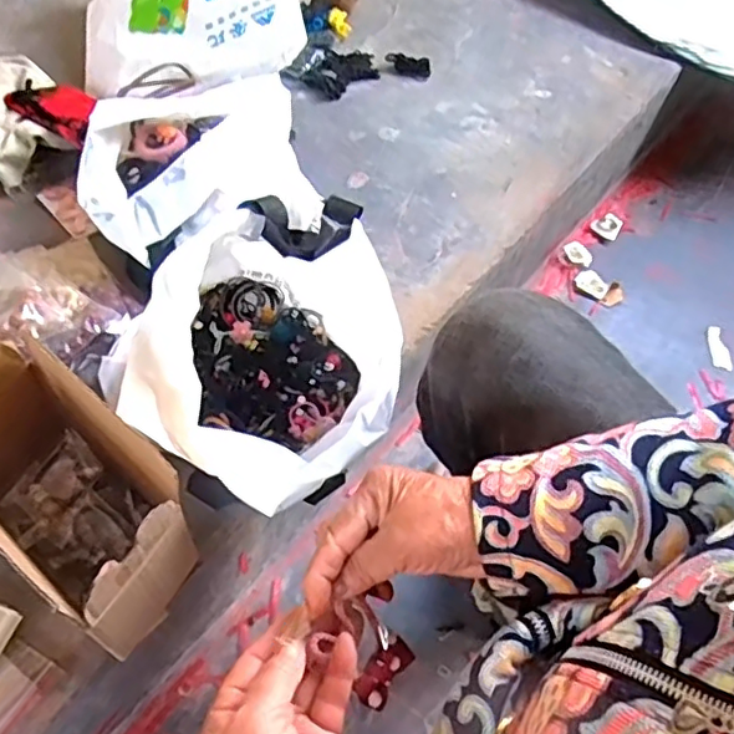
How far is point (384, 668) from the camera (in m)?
0.390
